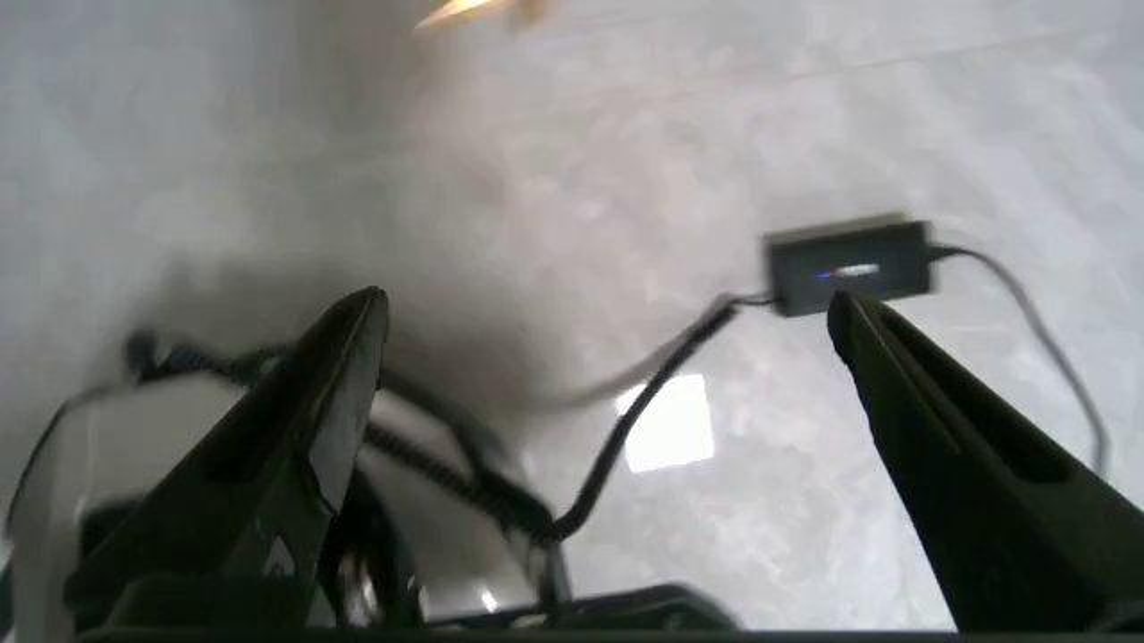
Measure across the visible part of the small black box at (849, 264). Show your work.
Actual size ≈ 20.0 cm
Endpoints: (771, 277), (929, 251)
Size in the image = √((929 − 771)² + (277 − 251)²) = 160 px
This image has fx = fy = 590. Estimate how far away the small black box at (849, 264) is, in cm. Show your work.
Distance from the camera = focal length × actual size ÷ size in the image = 590 × 20.0 ÷ 160 = 73.8 cm
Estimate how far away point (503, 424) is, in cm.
77.5
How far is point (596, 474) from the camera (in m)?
0.775
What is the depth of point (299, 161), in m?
0.742
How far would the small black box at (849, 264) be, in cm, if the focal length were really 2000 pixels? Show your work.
Distance from the camera = focal length × actual size ÷ size in the image = 2000 × 20.0 ÷ 160 = 250.0 cm
